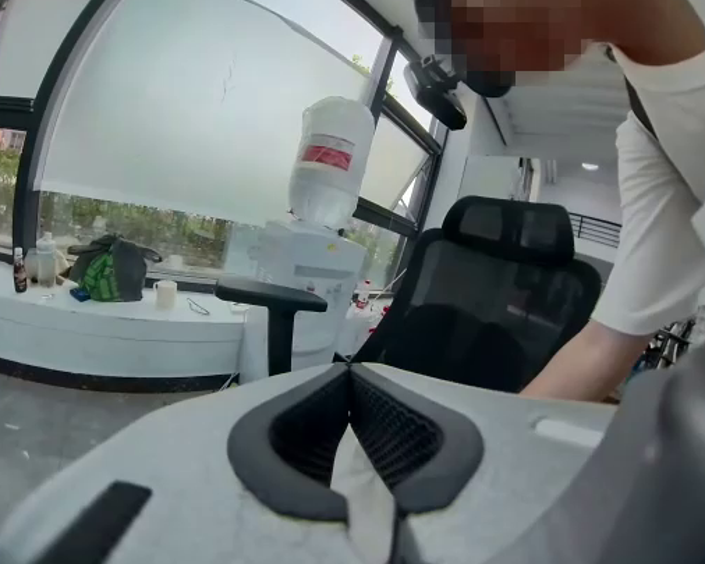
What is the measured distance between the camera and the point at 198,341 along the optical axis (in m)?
0.762

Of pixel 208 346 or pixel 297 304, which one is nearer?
pixel 297 304

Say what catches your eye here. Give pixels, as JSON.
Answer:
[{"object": "water dispenser", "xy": [328, 187]}]

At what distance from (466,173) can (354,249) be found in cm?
154.7

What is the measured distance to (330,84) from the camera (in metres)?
0.975

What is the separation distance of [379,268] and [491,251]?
1.464m

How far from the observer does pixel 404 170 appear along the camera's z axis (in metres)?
1.730

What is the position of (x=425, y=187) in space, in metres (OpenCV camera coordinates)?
(0.699, -0.886, 1.810)

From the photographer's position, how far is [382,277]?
80.99 inches

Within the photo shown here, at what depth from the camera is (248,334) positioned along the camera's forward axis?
0.801 m

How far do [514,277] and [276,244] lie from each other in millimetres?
701

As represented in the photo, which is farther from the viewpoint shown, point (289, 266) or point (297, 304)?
point (289, 266)

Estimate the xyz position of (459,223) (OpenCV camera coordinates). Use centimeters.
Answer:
(31.5, -16.8, 56.8)

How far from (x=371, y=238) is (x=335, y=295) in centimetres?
112.3

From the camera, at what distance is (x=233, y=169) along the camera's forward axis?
0.900 metres

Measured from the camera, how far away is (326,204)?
658 millimetres

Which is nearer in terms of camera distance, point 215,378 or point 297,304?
point 297,304

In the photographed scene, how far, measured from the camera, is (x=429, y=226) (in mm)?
1839
